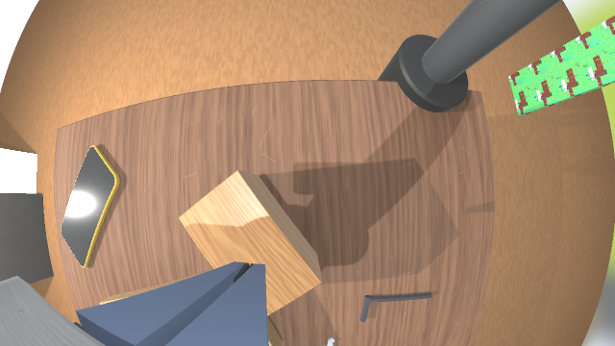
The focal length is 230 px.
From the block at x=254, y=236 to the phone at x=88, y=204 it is 0.246 m.
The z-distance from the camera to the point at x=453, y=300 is 0.200 m.
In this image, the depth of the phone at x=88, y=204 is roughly 0.190 m.
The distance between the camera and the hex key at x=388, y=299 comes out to 0.194 m.
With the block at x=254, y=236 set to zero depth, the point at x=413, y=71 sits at 0.057 m.
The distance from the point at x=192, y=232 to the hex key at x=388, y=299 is 0.189 m.
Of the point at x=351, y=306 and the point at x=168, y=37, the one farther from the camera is the point at x=168, y=37.
